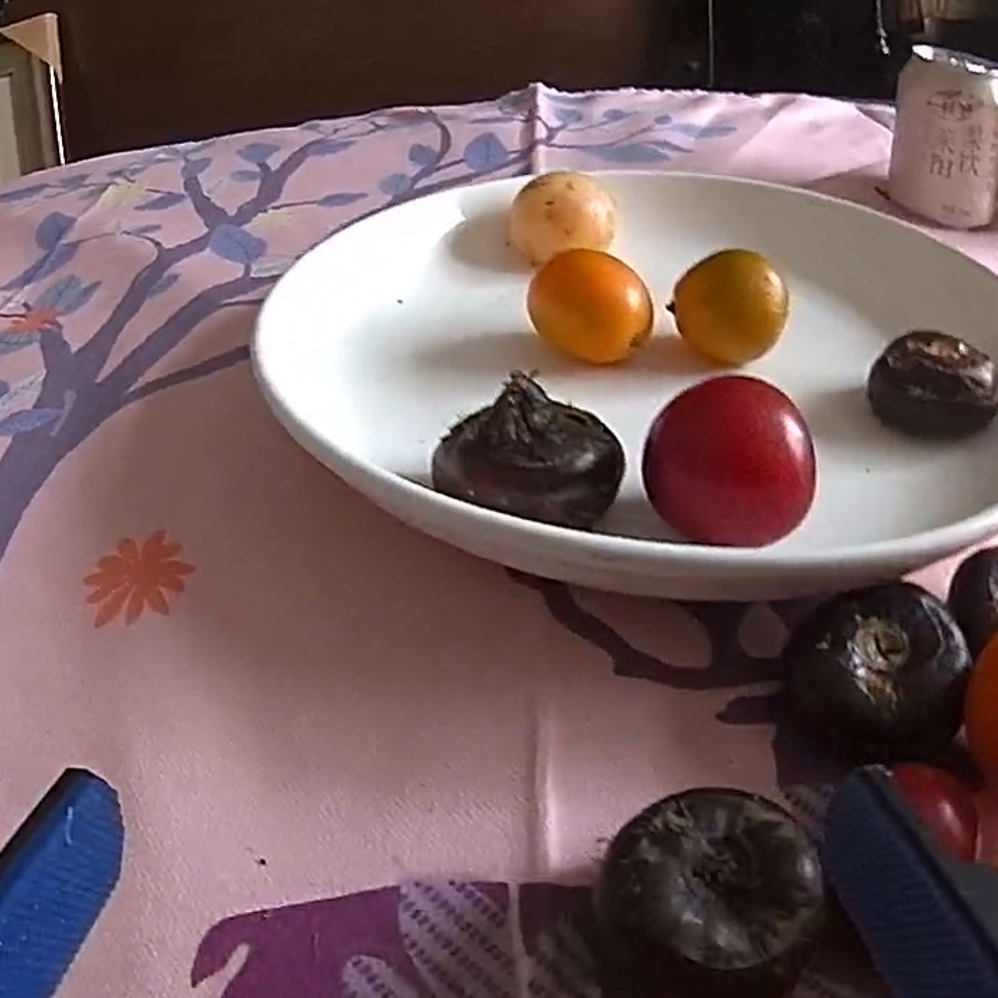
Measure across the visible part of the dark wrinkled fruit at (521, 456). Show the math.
Actual span ≈ 4.0 cm
Edge pixels: (462, 419), (607, 509)
Span in pixels = √((607 − 462)² + (509 − 419)²) = 171 px
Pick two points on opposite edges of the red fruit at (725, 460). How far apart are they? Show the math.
Actual span ≈ 3.9 cm
Edge pixels: (643, 460), (815, 460)
Span in pixels = 815 − 643 = 172 px
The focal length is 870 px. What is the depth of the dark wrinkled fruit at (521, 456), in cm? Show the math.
Distance = focal length × actual span ÷ span in pixels = 870 × 4.0 ÷ 171 = 20.4 cm
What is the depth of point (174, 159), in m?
0.49
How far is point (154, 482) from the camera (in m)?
0.25
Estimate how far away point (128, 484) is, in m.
0.25
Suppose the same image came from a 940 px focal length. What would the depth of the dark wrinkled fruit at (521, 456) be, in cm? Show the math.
Distance = focal length × actual span ÷ span in pixels = 940 × 4.0 ÷ 171 = 22.0 cm
